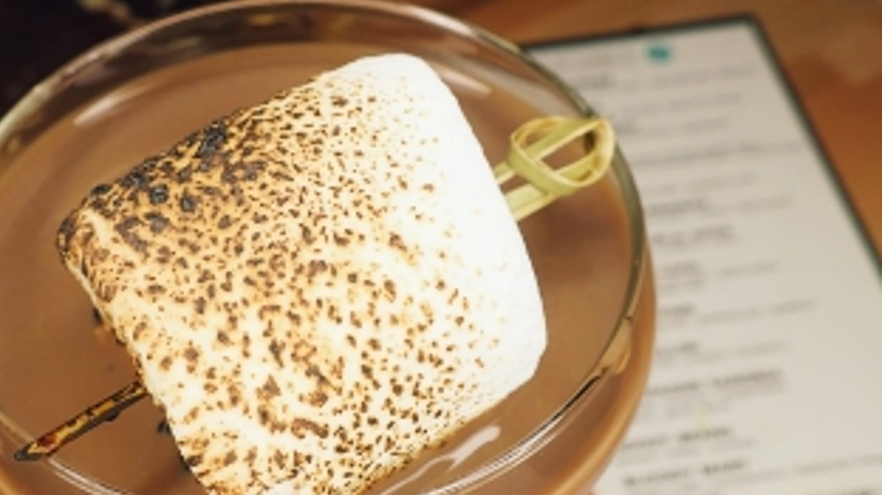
- How wide does the hand have to open to take the toasted marshmallow?
- 5.1 centimeters
- Of the martini glass at (137, 468) and the cookie at (63, 21), which lies nearer to the camera?
- the martini glass
- Compute the real length of the wooden cocktail pick at (521, 207).
- 8.7 centimeters
- depth from camera for the wooden cocktail pick at (521, 207)
- 22.1 centimeters
- distance from camera to the toasted marshmallow?
- 20.9 centimeters
